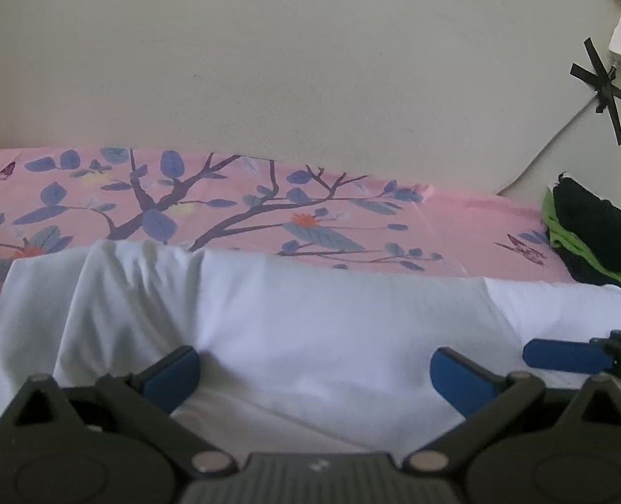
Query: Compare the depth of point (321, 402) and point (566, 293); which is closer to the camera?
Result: point (321, 402)
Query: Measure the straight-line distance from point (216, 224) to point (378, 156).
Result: about 0.244 m
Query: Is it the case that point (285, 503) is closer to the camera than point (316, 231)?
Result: yes
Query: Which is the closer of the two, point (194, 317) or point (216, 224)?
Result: point (194, 317)
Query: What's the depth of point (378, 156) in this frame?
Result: about 0.459 m
